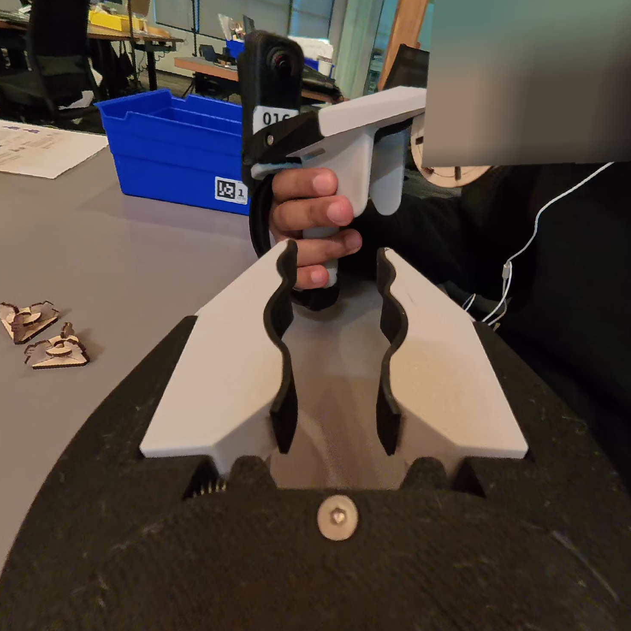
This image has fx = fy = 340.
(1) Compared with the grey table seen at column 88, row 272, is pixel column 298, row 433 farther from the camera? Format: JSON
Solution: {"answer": false}
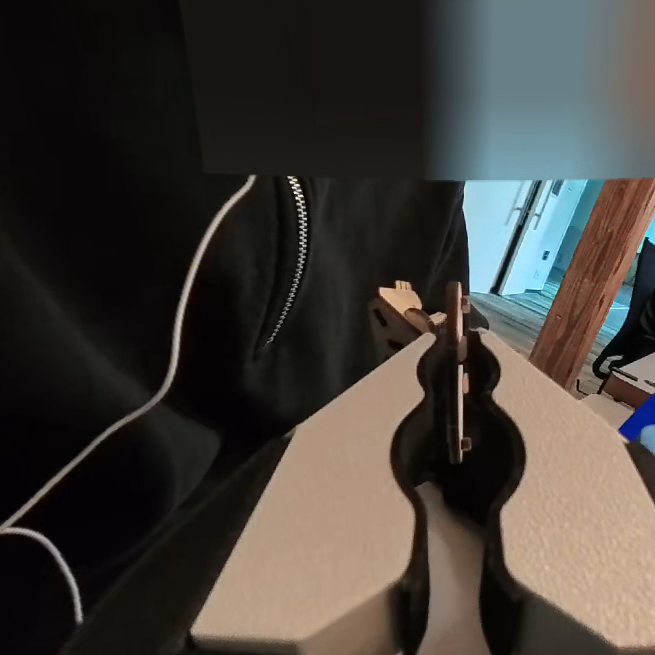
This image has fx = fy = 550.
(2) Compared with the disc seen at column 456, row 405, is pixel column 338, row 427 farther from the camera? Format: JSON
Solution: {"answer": false}
